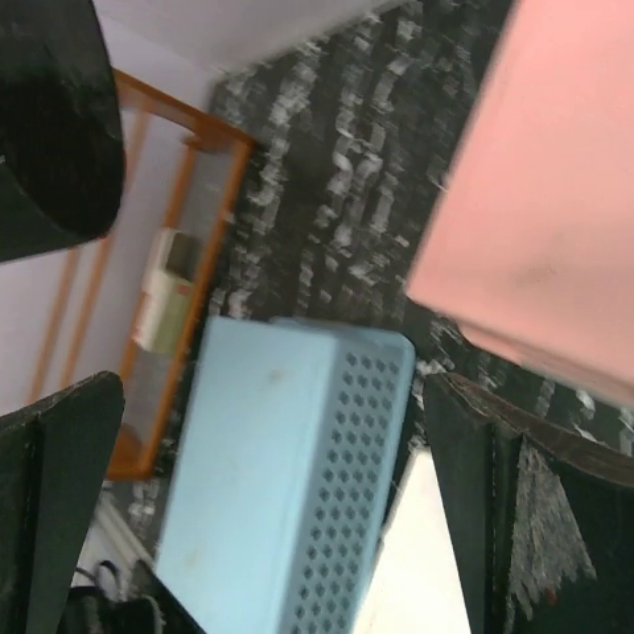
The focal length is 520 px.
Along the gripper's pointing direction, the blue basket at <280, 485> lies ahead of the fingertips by 0.07 meters.
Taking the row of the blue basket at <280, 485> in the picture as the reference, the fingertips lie above it.
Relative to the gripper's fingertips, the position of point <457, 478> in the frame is lower.
